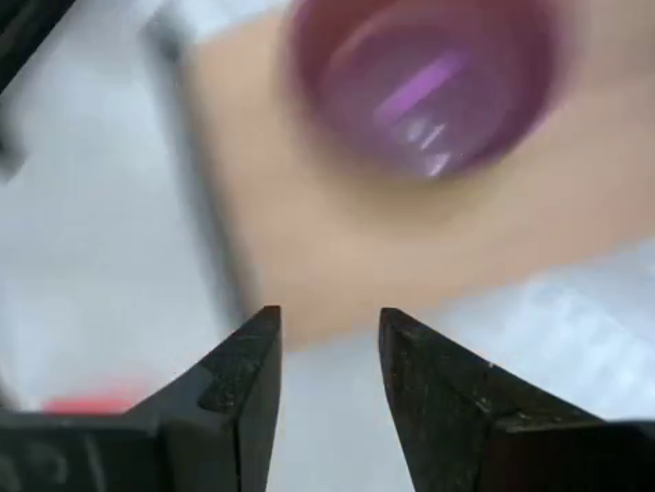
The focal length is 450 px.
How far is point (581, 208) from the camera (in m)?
0.227
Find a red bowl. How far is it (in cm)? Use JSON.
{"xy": [424, 73], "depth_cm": 21.6}
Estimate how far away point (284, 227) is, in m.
0.255
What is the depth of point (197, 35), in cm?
45.6
